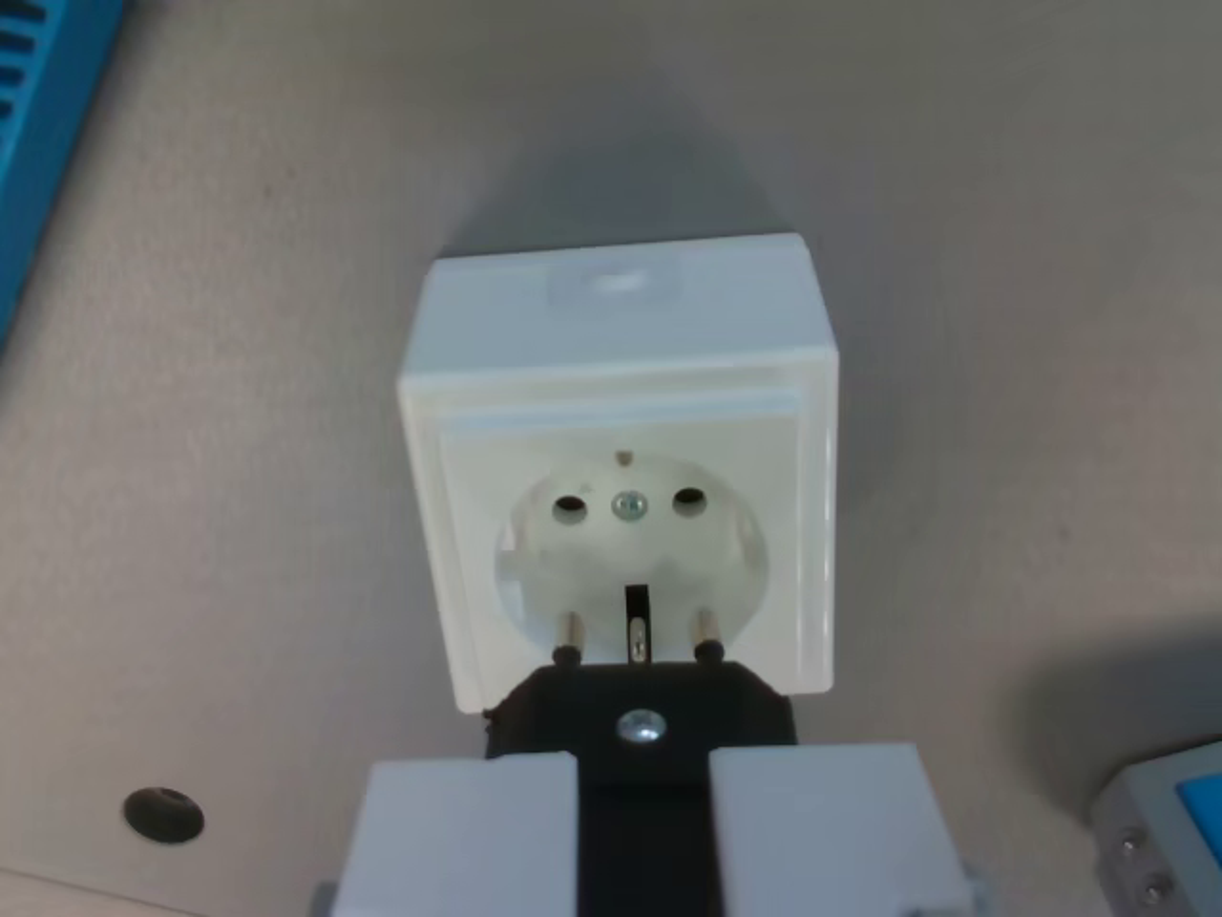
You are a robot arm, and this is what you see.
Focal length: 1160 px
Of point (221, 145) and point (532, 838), point (221, 145) is lower.
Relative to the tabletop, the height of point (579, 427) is 0.051m.
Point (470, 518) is 0.051m above the tabletop.
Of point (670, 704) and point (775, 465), point (775, 465) is lower.
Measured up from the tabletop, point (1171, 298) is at 0.000m.
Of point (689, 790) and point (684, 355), point (689, 790) is higher.
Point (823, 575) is 0.048m above the tabletop.
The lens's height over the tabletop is 0.189m.
